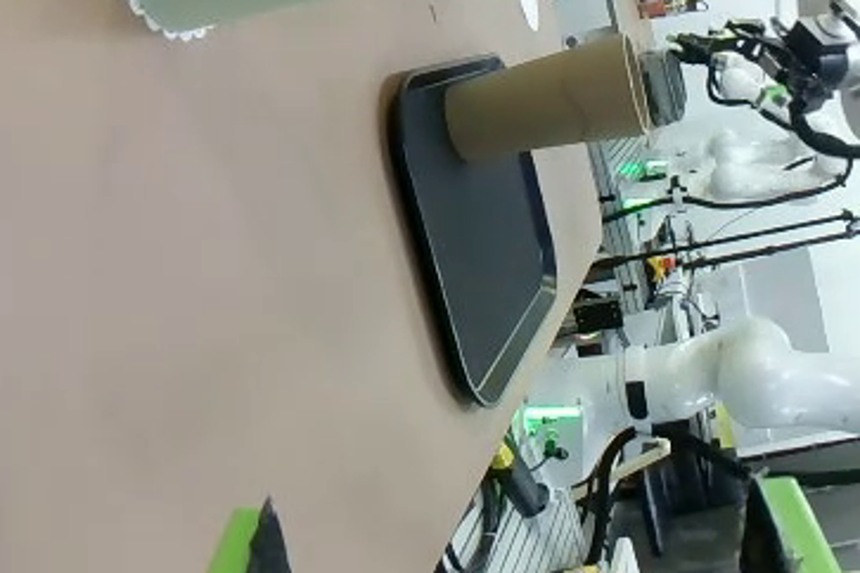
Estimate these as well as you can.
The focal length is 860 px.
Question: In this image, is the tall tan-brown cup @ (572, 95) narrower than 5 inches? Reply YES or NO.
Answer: YES

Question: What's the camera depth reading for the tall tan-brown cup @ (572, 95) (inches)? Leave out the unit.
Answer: 25.5

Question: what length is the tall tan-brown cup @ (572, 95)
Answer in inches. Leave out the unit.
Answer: 6.2

